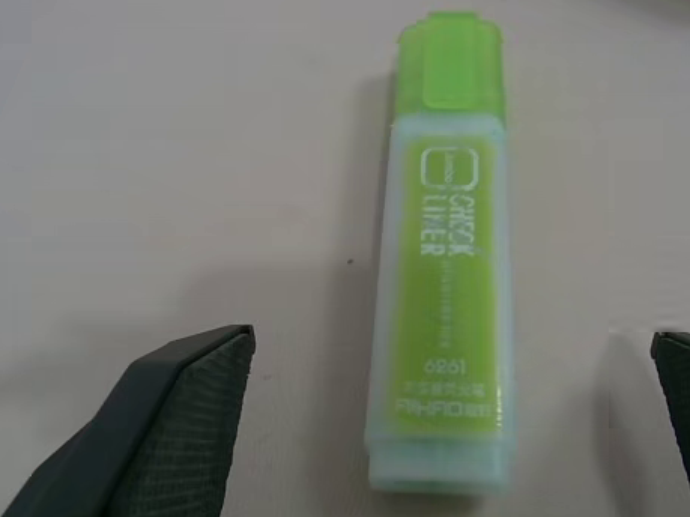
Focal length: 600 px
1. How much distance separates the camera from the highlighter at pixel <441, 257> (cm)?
10.3 cm.
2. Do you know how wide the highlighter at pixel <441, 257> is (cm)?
Somewhere near 2.3 cm.
